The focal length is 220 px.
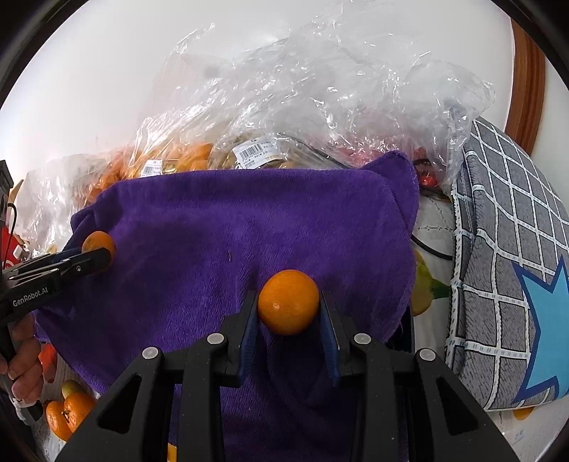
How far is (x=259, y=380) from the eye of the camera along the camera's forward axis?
104 millimetres

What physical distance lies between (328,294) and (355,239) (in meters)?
0.068

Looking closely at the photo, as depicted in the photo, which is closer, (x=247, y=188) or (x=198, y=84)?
(x=247, y=188)

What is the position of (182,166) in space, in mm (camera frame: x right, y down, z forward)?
(-130, -92, 233)

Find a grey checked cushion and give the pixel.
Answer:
[504,248]

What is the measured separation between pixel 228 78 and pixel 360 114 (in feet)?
0.601

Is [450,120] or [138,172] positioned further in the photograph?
[138,172]

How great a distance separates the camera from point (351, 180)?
0.173 meters

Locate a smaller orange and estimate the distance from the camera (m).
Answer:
(288, 302), 0.103 m

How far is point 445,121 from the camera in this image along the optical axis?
5.05 inches

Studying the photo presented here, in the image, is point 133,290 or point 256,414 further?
point 133,290

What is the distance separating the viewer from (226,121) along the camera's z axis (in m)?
0.247

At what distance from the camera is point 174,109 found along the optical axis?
0.823ft

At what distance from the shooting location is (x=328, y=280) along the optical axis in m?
0.146

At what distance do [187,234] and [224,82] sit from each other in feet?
0.696

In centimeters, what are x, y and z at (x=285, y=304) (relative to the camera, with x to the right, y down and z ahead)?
(-0.1, 3.0, 10.3)

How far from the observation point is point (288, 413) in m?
0.090

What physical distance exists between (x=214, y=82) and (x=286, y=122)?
137 millimetres

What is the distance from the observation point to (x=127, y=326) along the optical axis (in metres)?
0.129
